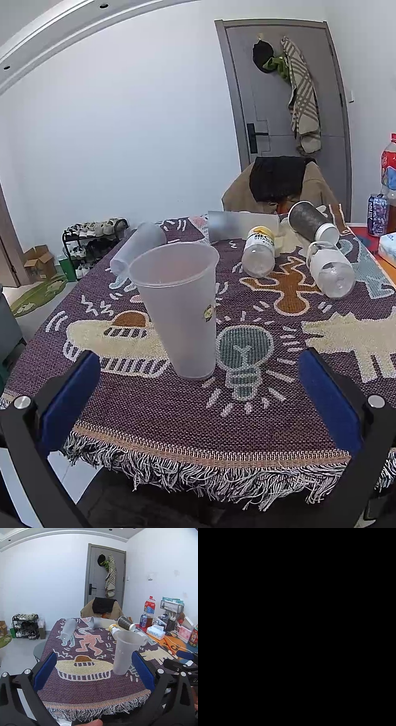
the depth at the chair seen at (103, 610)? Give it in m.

1.273 m

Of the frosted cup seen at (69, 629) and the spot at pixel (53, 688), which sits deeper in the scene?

the frosted cup seen at (69, 629)

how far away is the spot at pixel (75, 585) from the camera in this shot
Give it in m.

1.754 m

